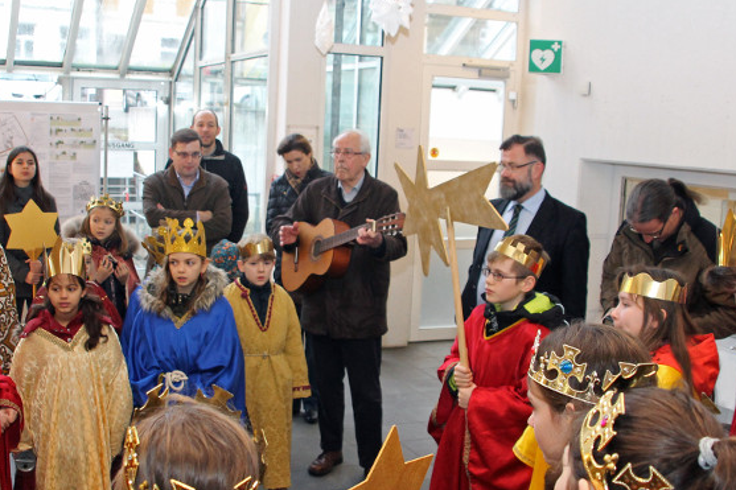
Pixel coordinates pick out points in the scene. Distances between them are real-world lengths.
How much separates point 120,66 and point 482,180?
27.5ft

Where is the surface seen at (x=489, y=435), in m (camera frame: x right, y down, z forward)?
(0.43, 0.67, 3.07)

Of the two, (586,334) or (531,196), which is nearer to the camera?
(586,334)

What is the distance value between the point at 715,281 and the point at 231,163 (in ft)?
13.9

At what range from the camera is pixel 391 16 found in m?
6.13

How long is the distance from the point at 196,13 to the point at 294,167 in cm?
496

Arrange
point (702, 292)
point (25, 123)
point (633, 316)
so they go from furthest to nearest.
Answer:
point (25, 123) > point (702, 292) > point (633, 316)

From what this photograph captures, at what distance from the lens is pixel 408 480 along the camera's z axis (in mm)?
2122

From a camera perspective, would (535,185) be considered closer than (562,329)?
No

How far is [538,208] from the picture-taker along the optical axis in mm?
4152

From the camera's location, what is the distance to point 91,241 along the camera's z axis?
4.70 meters

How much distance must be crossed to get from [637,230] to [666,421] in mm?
3251

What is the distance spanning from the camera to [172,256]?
3.94 meters

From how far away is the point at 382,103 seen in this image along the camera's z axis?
7509 mm

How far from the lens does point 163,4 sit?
9916 millimetres

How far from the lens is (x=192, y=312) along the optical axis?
3.95 metres

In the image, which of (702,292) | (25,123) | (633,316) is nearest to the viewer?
(633,316)

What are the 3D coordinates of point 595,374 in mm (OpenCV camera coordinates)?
(531, 303, 2058)

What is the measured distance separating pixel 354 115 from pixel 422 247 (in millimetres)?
4536

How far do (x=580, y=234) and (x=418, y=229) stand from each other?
1.13 m

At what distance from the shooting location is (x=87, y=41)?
1001 centimetres

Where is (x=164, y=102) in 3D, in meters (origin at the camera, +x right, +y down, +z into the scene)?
(-2.50, -1.75, 10.78)

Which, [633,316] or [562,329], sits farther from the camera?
[633,316]
